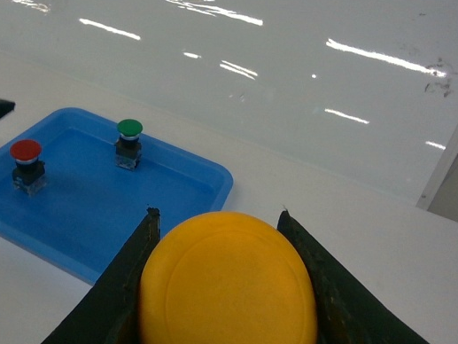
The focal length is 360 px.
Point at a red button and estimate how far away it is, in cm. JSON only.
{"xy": [25, 151], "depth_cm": 45.6}
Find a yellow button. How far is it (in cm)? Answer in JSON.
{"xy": [226, 285], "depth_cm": 7.0}
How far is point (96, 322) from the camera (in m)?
0.062
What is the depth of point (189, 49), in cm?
69.5
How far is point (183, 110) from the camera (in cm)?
71.9
